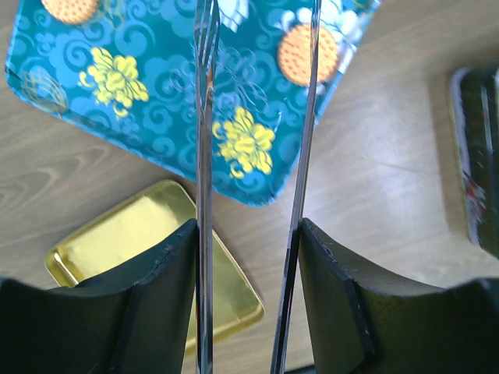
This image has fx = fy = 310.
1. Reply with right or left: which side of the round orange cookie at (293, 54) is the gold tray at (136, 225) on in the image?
left
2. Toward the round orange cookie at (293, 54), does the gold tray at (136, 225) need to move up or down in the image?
up
